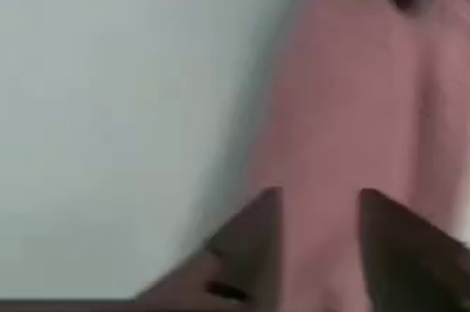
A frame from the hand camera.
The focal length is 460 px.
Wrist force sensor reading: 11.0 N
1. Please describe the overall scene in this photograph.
The photograph is a blurry close view of a soft-looking pink object beside a plain, pale surface. Two dark gripper fingers extend into the view from the lower edge. The blur makes it difficult to identify the pink object with certainty.
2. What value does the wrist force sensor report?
The wrist force sensor reports 11.0 N.
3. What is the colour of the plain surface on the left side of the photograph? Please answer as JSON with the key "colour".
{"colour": "pale grey"}
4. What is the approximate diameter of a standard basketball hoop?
A standard basketball hoop has an inner diameter of approximately 45 centimetres (18 inches).
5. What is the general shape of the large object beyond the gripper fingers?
Elongated, with a rounded outline
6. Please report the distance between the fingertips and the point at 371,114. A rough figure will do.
The point at 371,114 is 15cm away.
